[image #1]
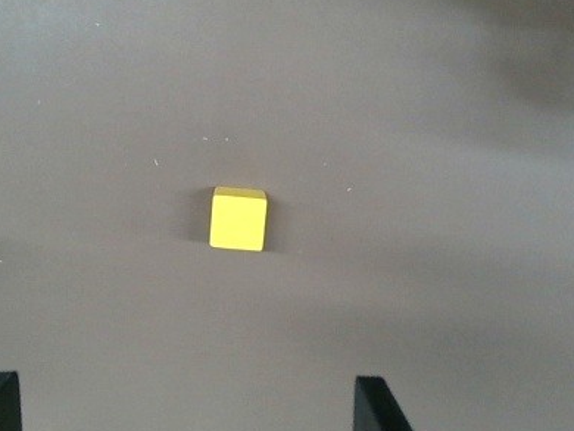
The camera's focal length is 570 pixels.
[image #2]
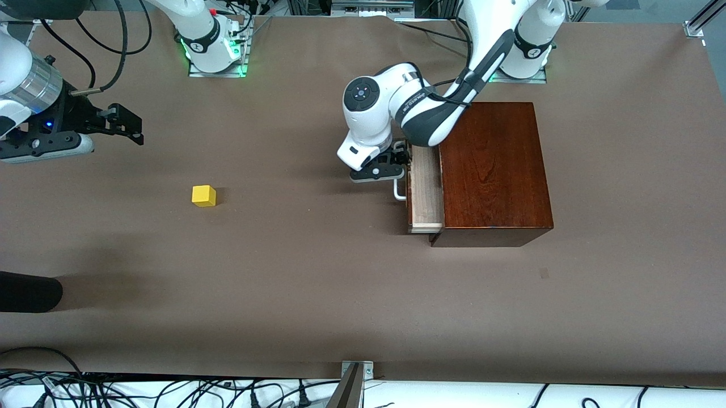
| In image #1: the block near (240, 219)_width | 5.2 centimetres |
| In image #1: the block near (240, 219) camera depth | 52.7 centimetres |
